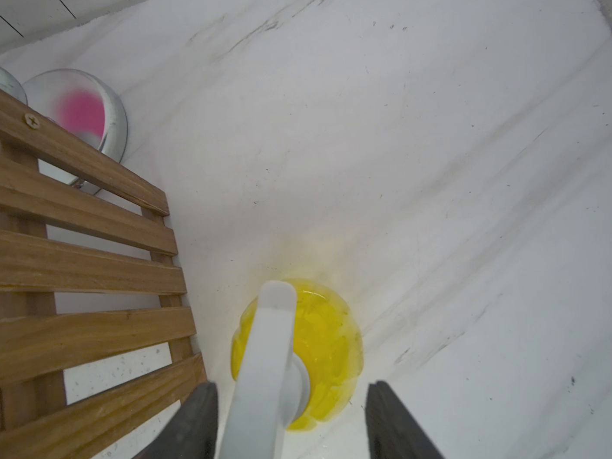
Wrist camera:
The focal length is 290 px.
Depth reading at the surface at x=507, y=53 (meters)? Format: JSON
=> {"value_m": 0.295}
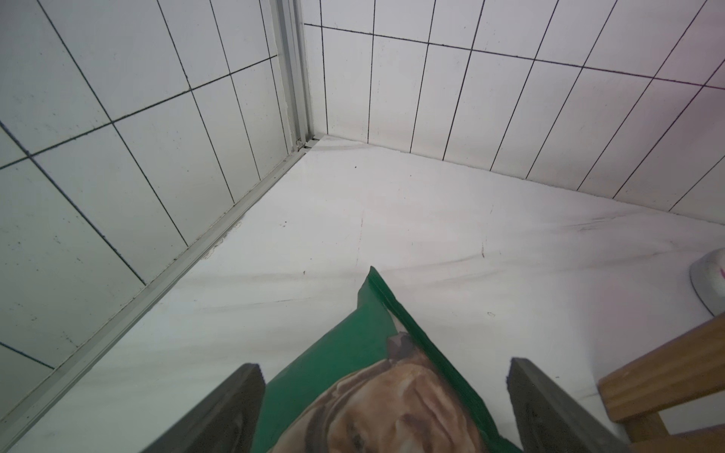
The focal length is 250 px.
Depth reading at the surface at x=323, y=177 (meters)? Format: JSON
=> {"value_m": 0.366}
